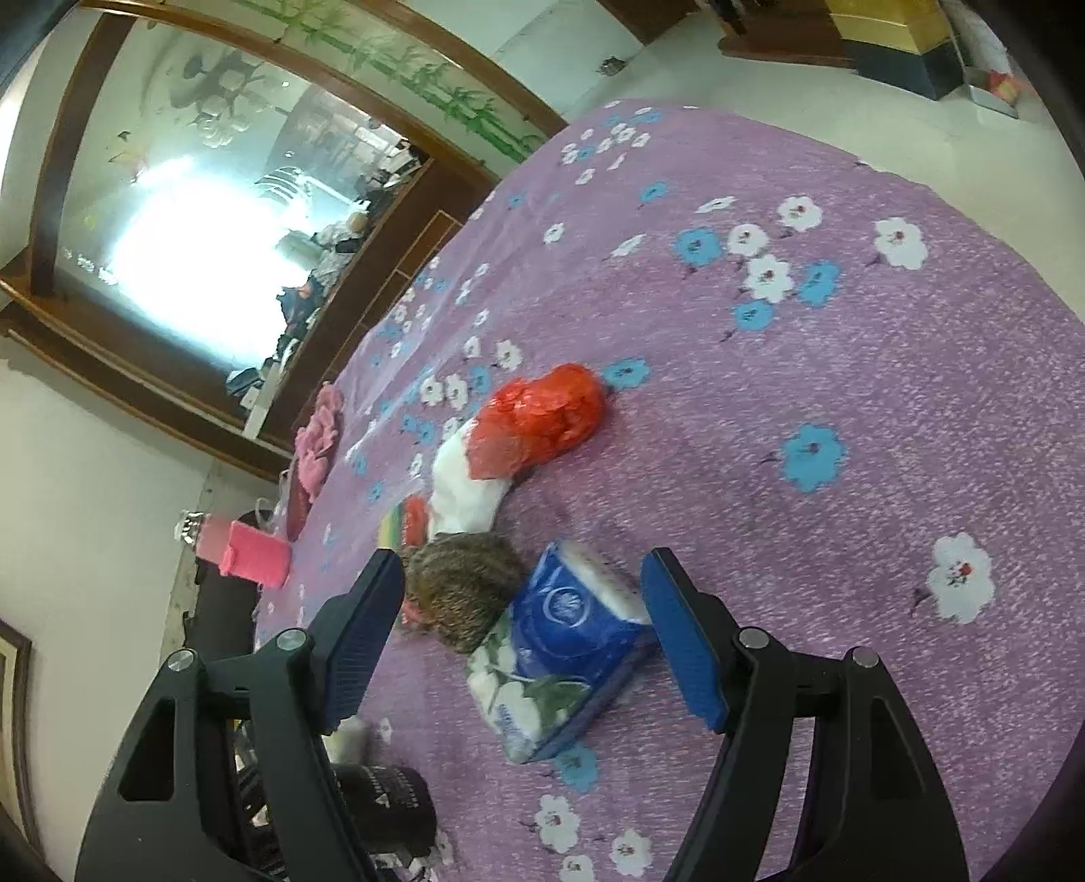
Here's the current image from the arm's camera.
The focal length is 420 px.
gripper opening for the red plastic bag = 39 millimeters
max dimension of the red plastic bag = 64 millimeters
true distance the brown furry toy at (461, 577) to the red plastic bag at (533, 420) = 70 millimeters
